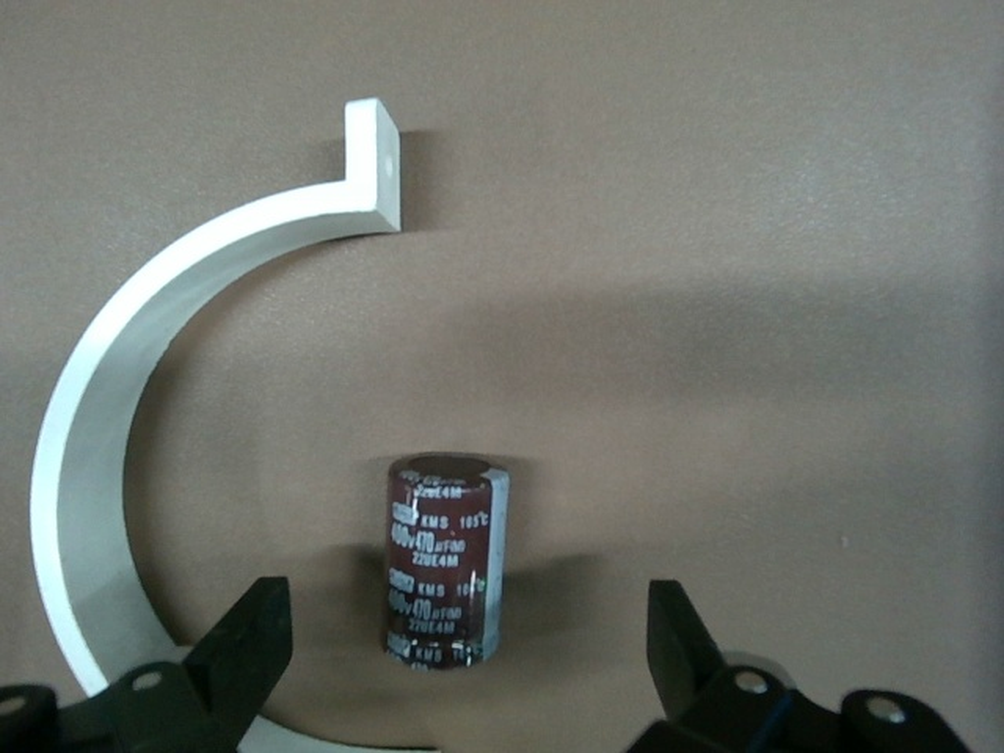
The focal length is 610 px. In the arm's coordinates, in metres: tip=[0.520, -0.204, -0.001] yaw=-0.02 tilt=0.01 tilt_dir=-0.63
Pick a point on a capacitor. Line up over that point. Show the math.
Capacitor: pixel (446, 560)
Spot straight below the gripper: (468, 613)
Gap right in the picture ≈ -0.003 m
Gap up in the picture ≈ 0.024 m
Picture right, in the arm's axes = (cos(yaw), sin(yaw)) = (cos(-0.02), sin(-0.02)) = (1.000, -0.020)
Picture up, in the arm's axes = (-sin(yaw), cos(yaw)) = (0.020, 1.000)
Move = gap right · picture right + gap up · picture up = -0.003 · (1.000, -0.020) + 0.024 · (0.020, 1.000) = (-0.003, 0.024) m
Target = tip + move = (0.520, -0.204) + (-0.003, 0.024) = (0.517, -0.180) m
Length of the move = √((-0.003)² + 0.024²) = 0.024 m
Already lined up (within 0.02 m)? 0.024 ≥ 0.02, so no
